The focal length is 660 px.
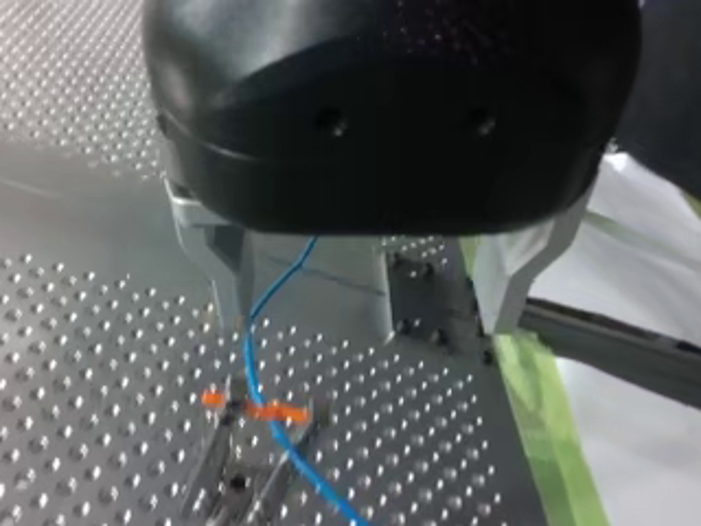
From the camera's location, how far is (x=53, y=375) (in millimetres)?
364

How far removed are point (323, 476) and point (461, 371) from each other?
16.0cm

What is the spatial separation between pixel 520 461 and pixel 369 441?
11.2cm

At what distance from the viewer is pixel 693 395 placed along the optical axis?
23.88 inches

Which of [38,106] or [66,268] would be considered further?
[38,106]

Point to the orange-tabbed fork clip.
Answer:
(257,415)

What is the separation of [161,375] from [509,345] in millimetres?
285

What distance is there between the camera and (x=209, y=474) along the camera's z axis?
211 mm

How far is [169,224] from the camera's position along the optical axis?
0.50m

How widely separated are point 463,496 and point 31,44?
1.796 feet

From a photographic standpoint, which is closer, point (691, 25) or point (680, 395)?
point (680, 395)

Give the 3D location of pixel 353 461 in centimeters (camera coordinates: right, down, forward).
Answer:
(0.2, 12.0, 39.9)

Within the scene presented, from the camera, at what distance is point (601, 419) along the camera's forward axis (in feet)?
1.70

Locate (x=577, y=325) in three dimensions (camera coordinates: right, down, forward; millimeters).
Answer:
(208, 58, 624)

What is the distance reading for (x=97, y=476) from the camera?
33.0cm

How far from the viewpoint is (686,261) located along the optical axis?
826 mm

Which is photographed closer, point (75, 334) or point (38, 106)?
point (75, 334)

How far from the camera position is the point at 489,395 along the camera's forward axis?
0.49m
